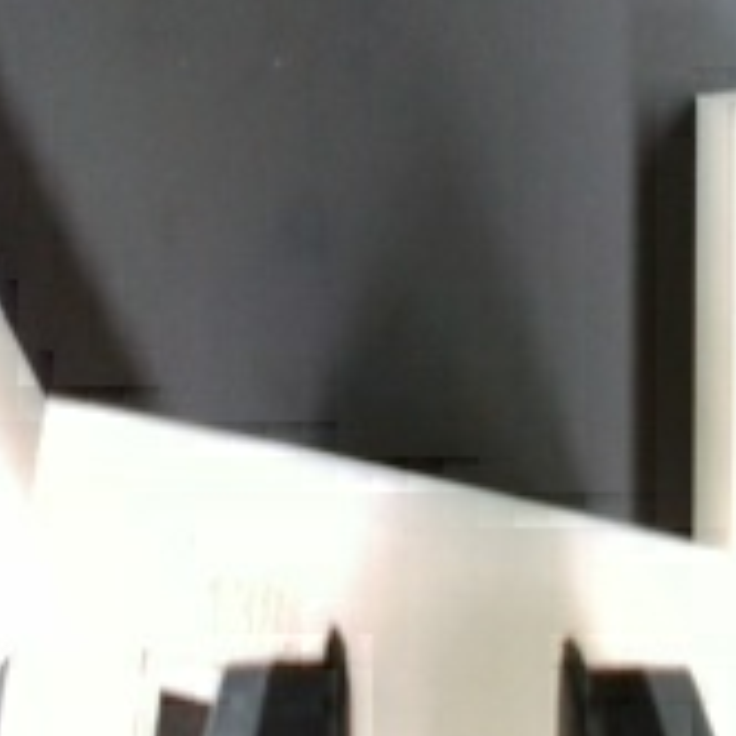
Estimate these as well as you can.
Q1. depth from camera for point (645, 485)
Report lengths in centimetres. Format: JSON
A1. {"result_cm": 21.8}

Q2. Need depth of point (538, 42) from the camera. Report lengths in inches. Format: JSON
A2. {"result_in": 7.9}

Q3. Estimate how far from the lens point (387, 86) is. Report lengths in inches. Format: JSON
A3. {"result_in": 8.2}

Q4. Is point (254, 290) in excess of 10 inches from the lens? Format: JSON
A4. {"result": false}

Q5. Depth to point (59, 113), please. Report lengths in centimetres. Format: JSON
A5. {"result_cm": 21.8}

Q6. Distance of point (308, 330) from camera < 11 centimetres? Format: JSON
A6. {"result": false}

